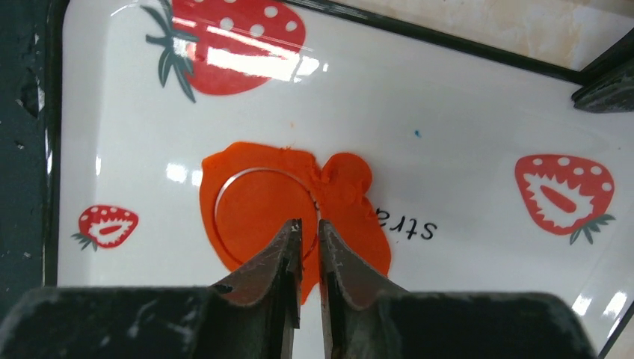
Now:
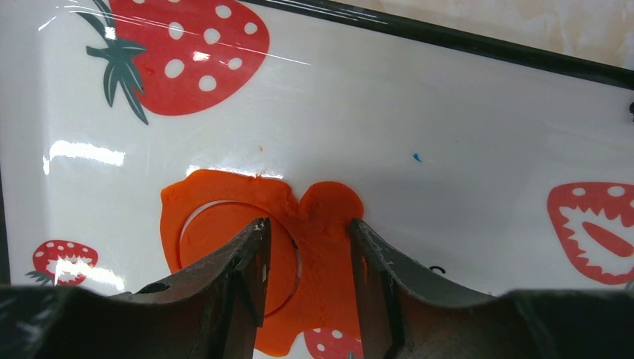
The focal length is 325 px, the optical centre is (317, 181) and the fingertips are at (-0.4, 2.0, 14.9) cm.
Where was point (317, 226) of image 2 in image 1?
[335, 190]
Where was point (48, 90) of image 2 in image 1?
[107, 71]
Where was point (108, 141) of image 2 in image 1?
[158, 117]
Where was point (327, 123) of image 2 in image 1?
[347, 105]
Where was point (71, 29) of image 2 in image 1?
[133, 20]
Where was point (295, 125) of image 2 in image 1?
[321, 106]
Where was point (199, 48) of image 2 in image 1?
[245, 40]
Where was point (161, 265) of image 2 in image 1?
[197, 227]
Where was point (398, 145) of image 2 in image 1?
[402, 124]
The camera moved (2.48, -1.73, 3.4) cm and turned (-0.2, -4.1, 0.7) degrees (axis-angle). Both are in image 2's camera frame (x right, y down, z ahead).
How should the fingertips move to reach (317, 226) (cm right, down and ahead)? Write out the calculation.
Match in image 1: (335, 190)
Lens distortion: small
Corrected for the turn = (335, 190) rotated by (0.2, 4.1, -0.7) degrees = (359, 189)
Shift in x = 359 - 317 = 42 px
Pixels from centre = 359 - 317 = 42 px
Depth = (focal length · move right - pixels from centre · move ahead) / shift = (325 · 2.48 - 42 · 3.4) / 42 = (806 - 142.8) / 42 = 663.2 / 42 = 15.8 cm
Right of the camera = (x - centre x) · depth / focal length = (317 - 317) · 15.8 / 325 = 0.0 cm
Down from the camera = (y - centre y) · depth / focal length = (226 - 181) · 15.8 / 325 = 2.2 cm
Offset = (right, down, depth) - fingertips = (0.0, 2.2, 15.8) - (-0.4, 2.0, 14.9) = (0.4, 0.2, 0.9) cm
Is that point where the fingertips would close? yes
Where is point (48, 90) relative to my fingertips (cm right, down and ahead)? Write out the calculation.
Match in image 1: (107, 71)
Lens distortion: small
Corrected for the turn = (107, 71) rotated by (0.2, 4.1, -0.7) degrees = (137, 77)
Shift in x = 137 - 48 = 89 px
Pixels from centre = 137 - 317 = -180 px
Depth = (focal length · move right - pixels from centre · move ahead) / shift = (325 · 2.48 - (-180) · 3.4) / 89 = (806 - (-612)) / 89 = 1418 / 89 = 15.9 cm
Right of the camera ≈ -13.4 cm
Down from the camera ≈ -4.6 cm
Offset = (right, down, depth) - fingertips = (-13.4, -4.6, 15.9) - (-0.4, 2.0, 14.9) = (-13.0, -6.6, 1.0) cm
Is that point where the fingertips would close? no
